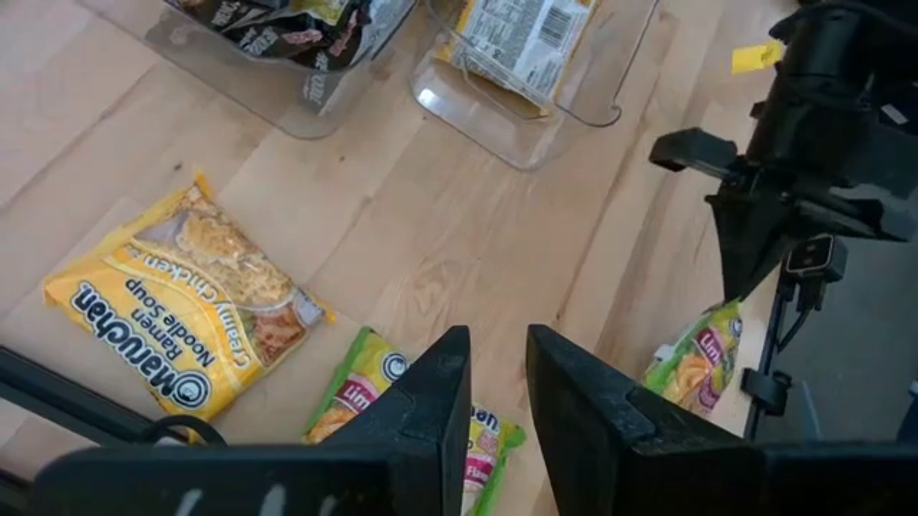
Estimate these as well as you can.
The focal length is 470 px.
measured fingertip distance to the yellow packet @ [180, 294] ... 252 millimetres
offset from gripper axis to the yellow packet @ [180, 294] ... left by 184 millimetres, down by 60 millimetres
